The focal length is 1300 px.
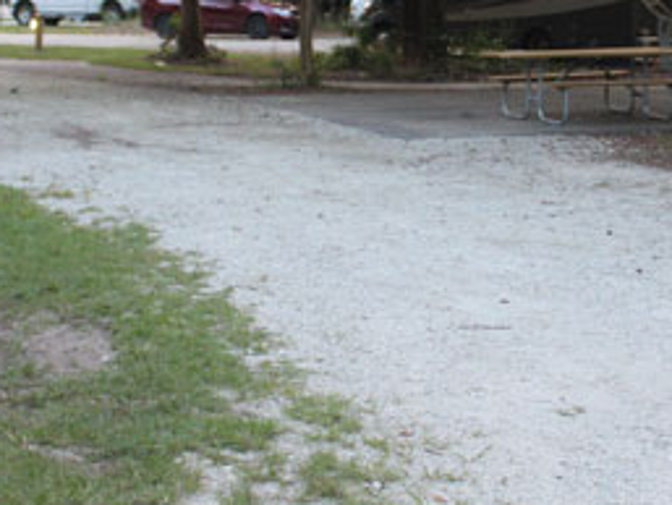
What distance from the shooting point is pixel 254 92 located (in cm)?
1922

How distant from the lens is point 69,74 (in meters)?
22.4

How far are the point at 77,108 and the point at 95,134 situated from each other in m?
2.91

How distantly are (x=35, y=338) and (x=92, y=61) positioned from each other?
67.2 feet

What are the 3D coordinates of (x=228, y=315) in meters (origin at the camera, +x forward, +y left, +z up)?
(6.33, 0.51, -0.29)

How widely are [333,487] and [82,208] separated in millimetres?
5552

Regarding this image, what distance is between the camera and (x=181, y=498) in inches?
165

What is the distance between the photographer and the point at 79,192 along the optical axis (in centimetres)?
1013

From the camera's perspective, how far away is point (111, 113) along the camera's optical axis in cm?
1605

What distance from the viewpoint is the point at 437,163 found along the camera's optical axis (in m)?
11.7

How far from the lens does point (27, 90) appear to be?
19.2 m

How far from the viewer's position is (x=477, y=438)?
4.78 metres

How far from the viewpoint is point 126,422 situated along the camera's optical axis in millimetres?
4798

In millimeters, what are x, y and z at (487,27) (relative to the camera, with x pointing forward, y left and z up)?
(26199, -3119, 4622)

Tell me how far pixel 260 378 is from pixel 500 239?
129 inches

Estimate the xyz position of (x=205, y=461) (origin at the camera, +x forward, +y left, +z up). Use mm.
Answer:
(4515, 435, -698)

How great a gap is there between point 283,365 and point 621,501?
1.84 meters
